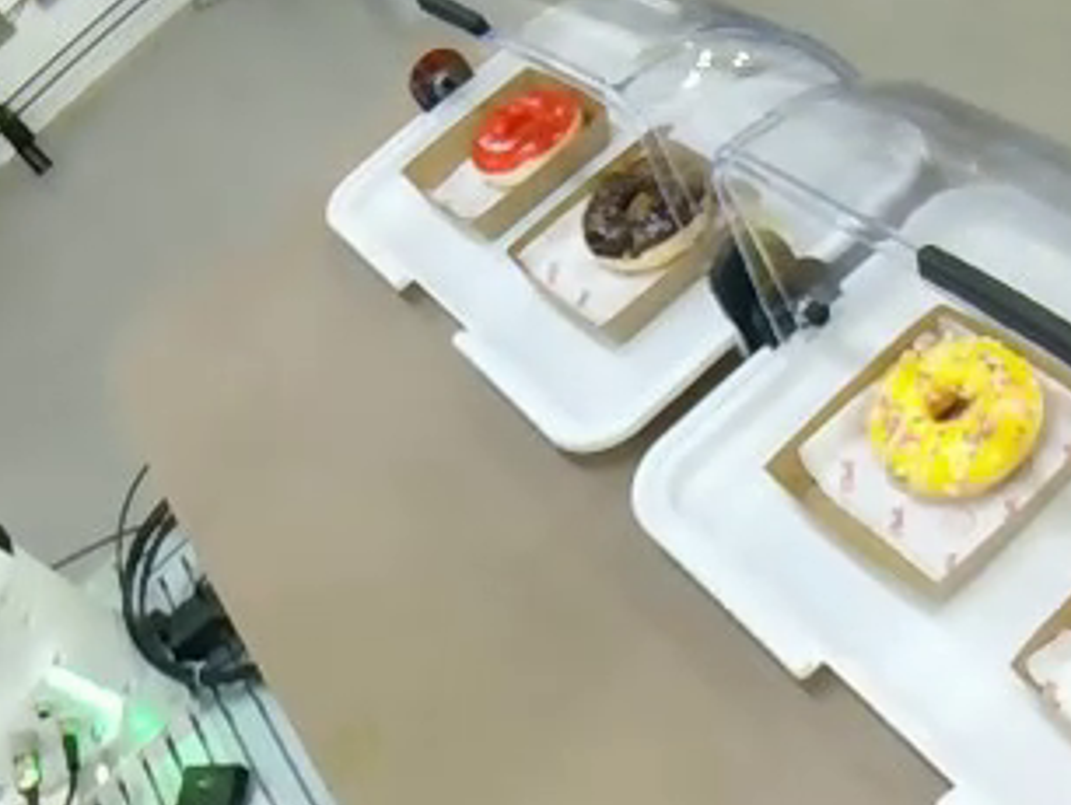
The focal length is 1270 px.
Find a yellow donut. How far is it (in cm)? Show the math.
Pixel: (957, 411)
Edge pixels: (873, 418), (1041, 418)
Size in the image = 1041 - 873 = 168 px
Actual size: about 9.1 cm
Distance = focal length * actual size / size in the image = 1270 * 9.1 / 168 = 68.8 cm
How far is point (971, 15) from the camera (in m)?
2.195
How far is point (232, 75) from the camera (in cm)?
333.6
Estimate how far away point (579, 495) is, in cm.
77.0
